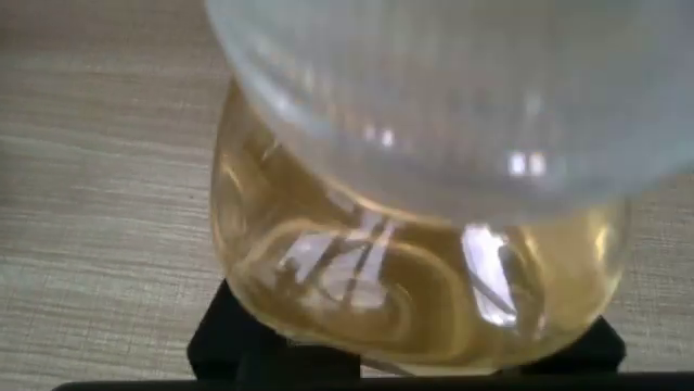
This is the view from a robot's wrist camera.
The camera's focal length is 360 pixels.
How far back from the lens is the surface at <76, 340>? (Unit: metres) Roughly is fine. Answer in a sentence.
From the viewpoint of this photo, the surface at <76, 340> is 0.18 meters away.
Is the surface at <213, 183> nearer the camera than the surface at <60, 72> is? Answer yes or no.
yes
Report the depth value at the surface at <615, 88>. (Unit: metres) Roughly is fine. Answer in a sentence.
The distance between the lens and the surface at <615, 88> is 0.21 meters.
between the surface at <627, 49> and the surface at <164, 28> which is further from camera
Answer in a sentence.
Depth comparison of the surface at <627, 49> and the surface at <164, 28>: the farther is the surface at <164, 28>.
How far back from the lens is the surface at <26, 179>? (Unit: metres) Roughly is fine. Answer in a sentence.
From the viewpoint of this photo, the surface at <26, 179> is 0.21 meters away.
